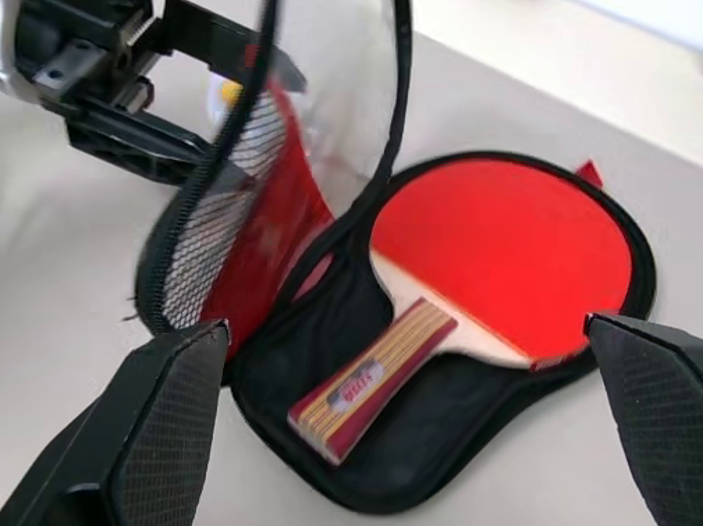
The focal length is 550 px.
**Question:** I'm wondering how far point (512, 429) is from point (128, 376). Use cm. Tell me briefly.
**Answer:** The straight-line distance between point (128, 376) and point (512, 429) is 24.2 cm.

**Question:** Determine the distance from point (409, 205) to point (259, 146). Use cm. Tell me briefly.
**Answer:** Measured in 3D, the distance from point (409, 205) to point (259, 146) is 17.3 cm.

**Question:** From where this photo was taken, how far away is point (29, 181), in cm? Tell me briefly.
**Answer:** From where the picture was taken, point (29, 181) is about 34.4 cm away.

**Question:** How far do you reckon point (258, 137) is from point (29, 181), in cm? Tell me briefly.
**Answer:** The distance from point (258, 137) to point (29, 181) is 22.4 cm.

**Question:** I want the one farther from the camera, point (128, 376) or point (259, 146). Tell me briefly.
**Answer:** Between point (128, 376) and point (259, 146), the greater distance from the camera belongs to point (259, 146).

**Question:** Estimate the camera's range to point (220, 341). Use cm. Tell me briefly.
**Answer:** From the viewpoint of this photo, point (220, 341) is 10.3 cm away.

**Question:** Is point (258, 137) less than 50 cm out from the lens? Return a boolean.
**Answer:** true

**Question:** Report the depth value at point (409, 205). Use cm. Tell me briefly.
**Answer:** Measured from the camera, point (409, 205) is 35.8 cm away.

